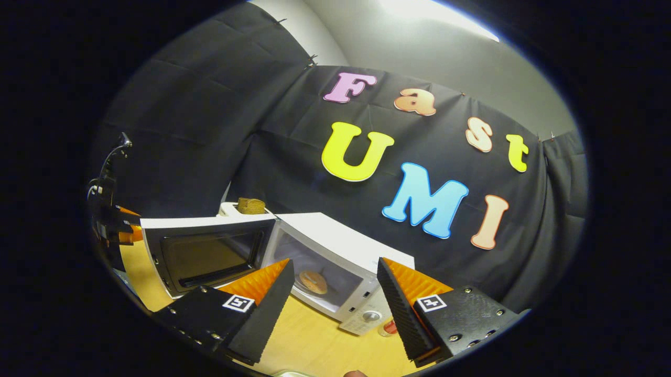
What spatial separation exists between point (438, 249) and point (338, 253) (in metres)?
0.56

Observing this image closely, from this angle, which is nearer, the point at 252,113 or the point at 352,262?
the point at 352,262

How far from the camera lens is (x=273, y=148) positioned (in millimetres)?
968

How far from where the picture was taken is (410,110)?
77.3cm

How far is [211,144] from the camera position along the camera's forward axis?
2.683 feet

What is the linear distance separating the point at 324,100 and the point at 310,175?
583 millimetres

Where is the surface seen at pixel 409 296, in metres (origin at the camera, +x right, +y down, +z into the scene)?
(0.044, 0.071, 0.077)

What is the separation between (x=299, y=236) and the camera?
0.41m

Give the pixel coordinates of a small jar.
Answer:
(388, 327)

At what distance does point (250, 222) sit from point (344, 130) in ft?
2.38

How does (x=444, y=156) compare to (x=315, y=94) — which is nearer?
(x=444, y=156)

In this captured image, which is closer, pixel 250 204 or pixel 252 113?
pixel 250 204

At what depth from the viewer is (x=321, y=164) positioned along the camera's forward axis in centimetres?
87.8

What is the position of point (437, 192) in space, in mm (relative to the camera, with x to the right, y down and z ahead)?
(463, 0, 667)

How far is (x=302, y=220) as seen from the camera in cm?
49.9

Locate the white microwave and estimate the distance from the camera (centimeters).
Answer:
(341,246), 40.1 centimeters

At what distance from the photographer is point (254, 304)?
0.06m

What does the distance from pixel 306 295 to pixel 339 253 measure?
206 millimetres

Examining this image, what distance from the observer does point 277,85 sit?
38.80 inches
